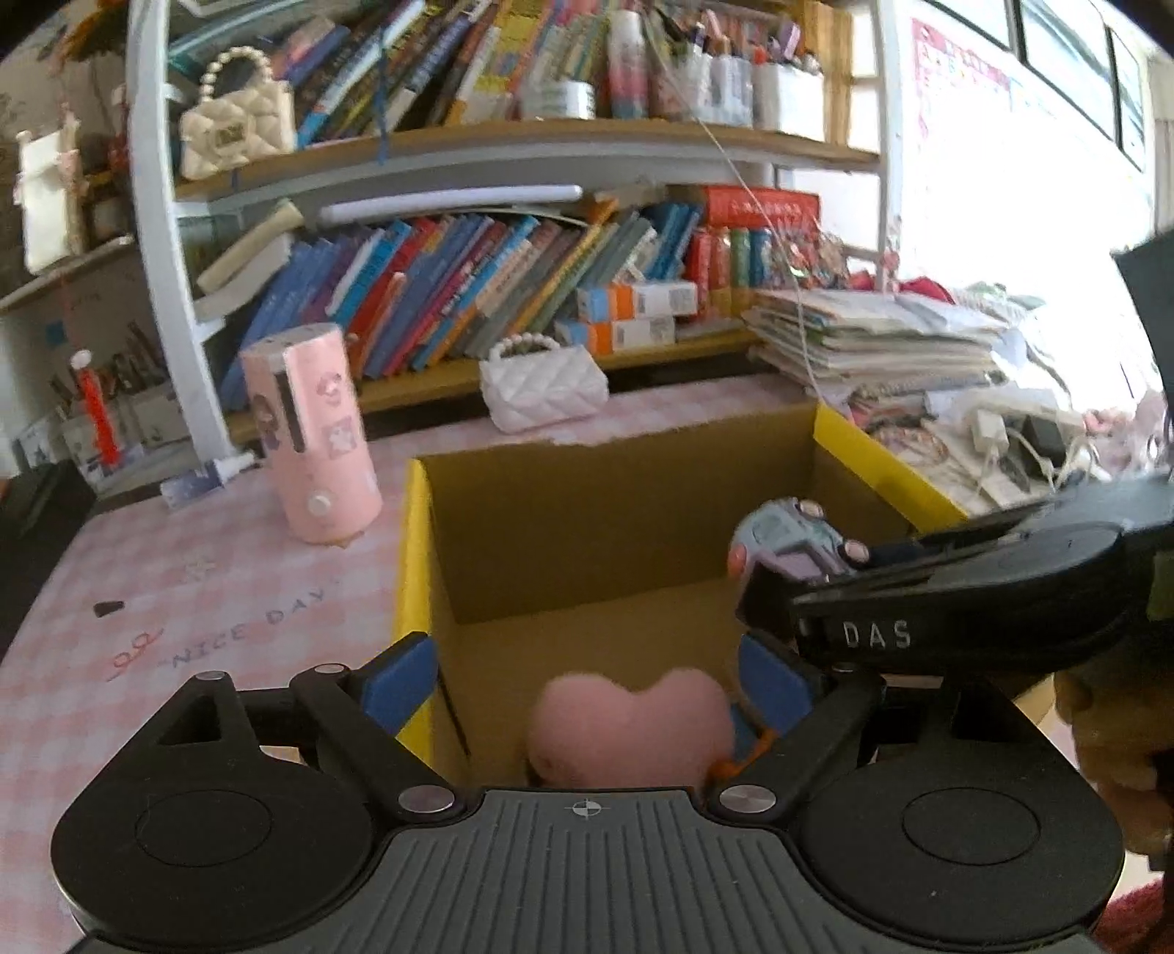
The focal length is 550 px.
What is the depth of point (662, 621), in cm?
33.8
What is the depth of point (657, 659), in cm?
31.4
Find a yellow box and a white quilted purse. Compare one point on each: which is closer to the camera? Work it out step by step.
Yellow box: pixel (548, 561), depth ≈ 32.6 cm
White quilted purse: pixel (552, 385), depth ≈ 57.1 cm
Compare the depths: 32.6 < 57.1
Answer: yellow box
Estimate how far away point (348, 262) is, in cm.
56.5
